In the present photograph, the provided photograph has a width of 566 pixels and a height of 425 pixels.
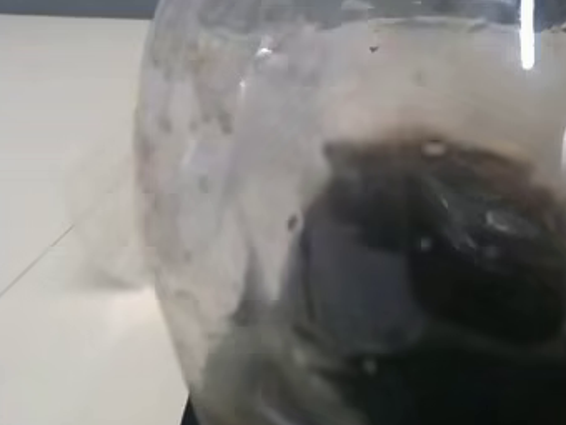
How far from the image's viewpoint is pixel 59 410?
24.1cm

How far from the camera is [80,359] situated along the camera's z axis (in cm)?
26.2

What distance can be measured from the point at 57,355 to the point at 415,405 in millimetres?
225

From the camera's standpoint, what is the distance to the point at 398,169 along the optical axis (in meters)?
0.160

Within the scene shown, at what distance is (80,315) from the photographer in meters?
0.284

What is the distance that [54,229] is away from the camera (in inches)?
13.42

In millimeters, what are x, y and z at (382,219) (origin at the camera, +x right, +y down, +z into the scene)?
(19, 1, 123)

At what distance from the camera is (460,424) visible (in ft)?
0.205

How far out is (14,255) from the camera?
326 millimetres

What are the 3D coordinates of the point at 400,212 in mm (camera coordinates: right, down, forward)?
(23, 0, 124)

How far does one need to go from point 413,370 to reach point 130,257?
25.6 centimetres

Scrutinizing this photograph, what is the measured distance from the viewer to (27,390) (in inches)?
9.91

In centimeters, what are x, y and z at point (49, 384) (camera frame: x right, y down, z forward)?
(-8.3, 6.2, 25.2)

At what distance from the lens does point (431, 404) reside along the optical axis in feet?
0.212
